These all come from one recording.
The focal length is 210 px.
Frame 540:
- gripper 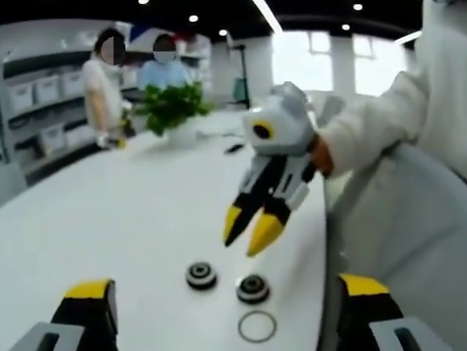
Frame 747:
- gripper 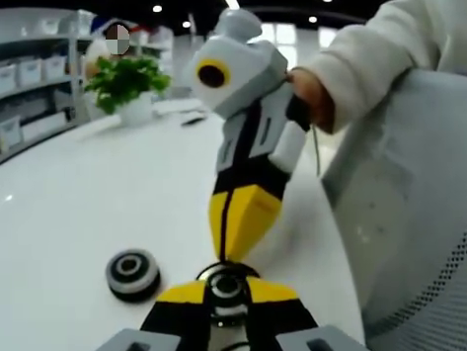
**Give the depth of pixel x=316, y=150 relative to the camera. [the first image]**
Looks like 26.3 cm.

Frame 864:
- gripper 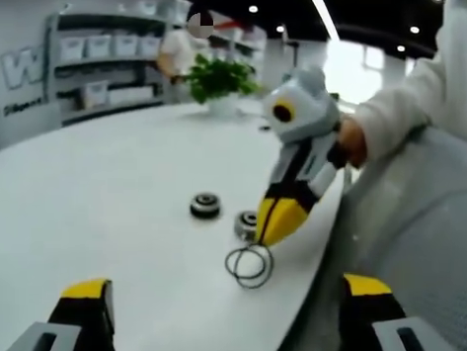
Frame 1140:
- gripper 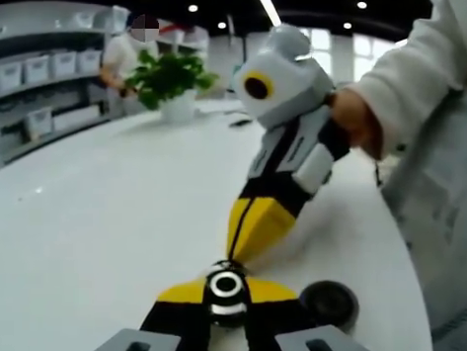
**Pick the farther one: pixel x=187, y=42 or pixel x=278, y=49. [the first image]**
Pixel x=278, y=49 is deeper.

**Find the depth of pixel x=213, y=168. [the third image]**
Its depth is about 43.1 cm.

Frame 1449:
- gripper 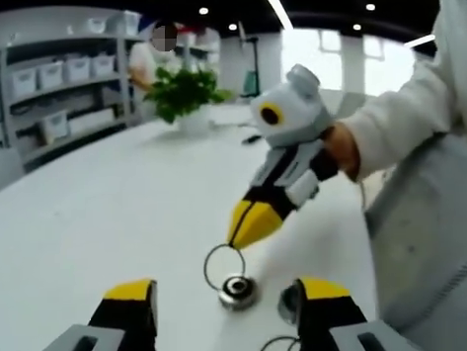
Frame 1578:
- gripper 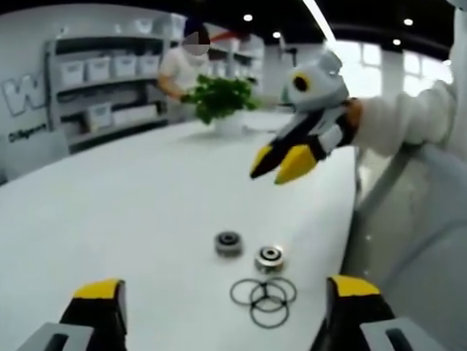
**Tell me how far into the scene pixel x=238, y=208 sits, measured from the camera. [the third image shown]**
Somewhere near 30.5 cm.

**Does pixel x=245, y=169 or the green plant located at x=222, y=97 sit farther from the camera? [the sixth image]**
The green plant located at x=222, y=97, it's more distant.

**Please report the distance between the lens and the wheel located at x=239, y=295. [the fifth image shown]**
18.4 cm.

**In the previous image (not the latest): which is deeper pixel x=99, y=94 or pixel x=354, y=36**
It's pixel x=354, y=36.

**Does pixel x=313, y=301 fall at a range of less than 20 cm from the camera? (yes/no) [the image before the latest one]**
yes

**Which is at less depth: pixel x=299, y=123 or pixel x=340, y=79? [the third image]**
Closer: pixel x=299, y=123

